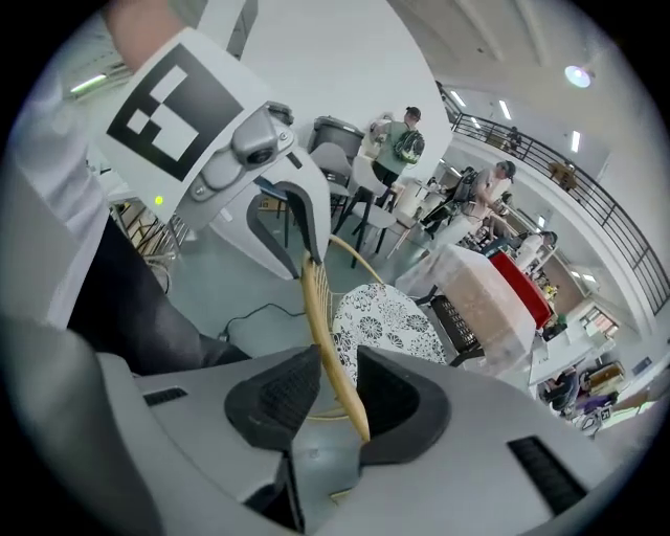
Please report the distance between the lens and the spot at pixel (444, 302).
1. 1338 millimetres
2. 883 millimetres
2

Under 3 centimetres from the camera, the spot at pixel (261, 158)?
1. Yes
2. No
2

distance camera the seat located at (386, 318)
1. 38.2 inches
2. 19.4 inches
2

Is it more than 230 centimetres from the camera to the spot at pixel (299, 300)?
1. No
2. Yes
1

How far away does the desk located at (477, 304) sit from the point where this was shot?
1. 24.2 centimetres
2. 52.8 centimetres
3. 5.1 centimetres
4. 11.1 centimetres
2

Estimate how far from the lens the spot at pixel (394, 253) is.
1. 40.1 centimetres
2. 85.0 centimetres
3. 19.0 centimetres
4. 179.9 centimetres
4

